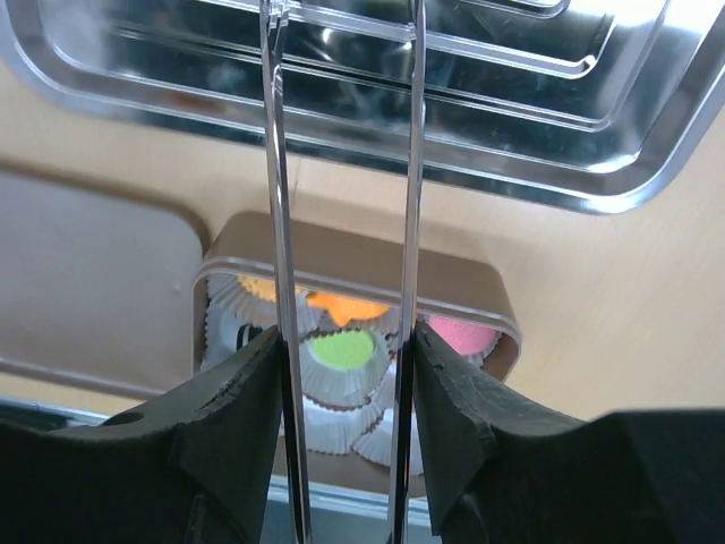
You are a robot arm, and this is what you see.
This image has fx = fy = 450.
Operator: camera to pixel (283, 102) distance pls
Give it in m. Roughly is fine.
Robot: 0.23 m
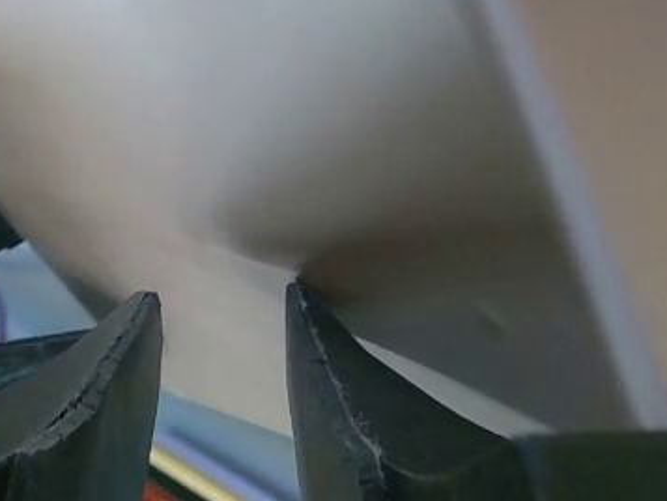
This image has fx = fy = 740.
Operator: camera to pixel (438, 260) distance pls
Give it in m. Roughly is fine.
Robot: 0.12 m
